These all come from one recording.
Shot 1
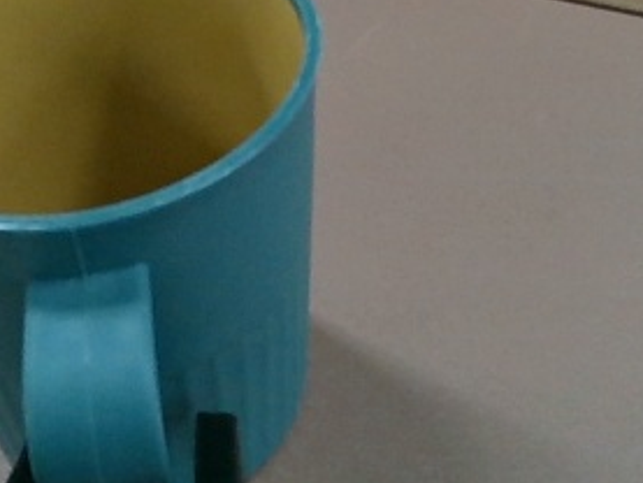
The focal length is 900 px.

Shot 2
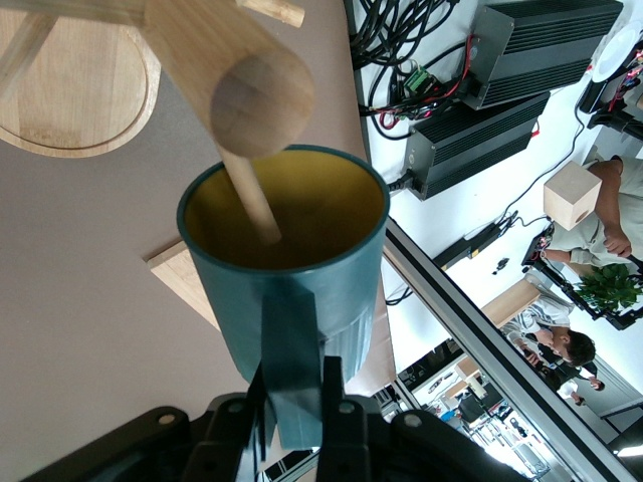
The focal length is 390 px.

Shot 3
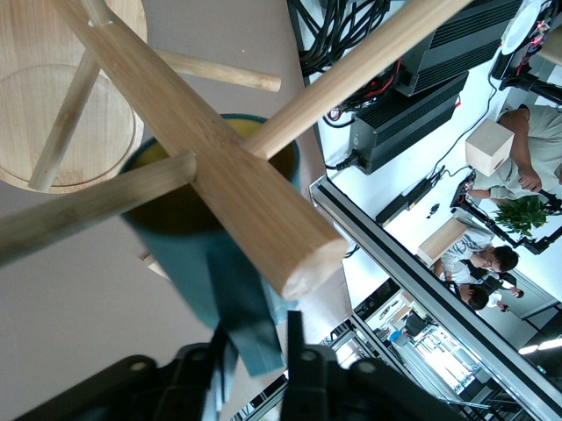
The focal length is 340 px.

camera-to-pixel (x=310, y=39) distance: 42.1 cm
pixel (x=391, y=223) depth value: 114.5 cm
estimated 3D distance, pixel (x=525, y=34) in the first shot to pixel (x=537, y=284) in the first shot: 11.1 cm
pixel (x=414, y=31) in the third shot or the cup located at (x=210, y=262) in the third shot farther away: The cup located at (x=210, y=262) in the third shot
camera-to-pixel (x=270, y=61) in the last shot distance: 40.3 cm
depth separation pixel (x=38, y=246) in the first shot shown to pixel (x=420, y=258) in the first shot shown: 11.9 cm
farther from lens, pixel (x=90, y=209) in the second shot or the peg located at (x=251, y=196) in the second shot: Pixel (x=90, y=209) in the second shot
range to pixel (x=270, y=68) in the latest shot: 41.0 cm
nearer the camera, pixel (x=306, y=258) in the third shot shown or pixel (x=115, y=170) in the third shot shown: Pixel (x=306, y=258) in the third shot shown
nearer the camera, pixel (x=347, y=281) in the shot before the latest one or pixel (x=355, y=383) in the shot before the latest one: Pixel (x=347, y=281) in the shot before the latest one
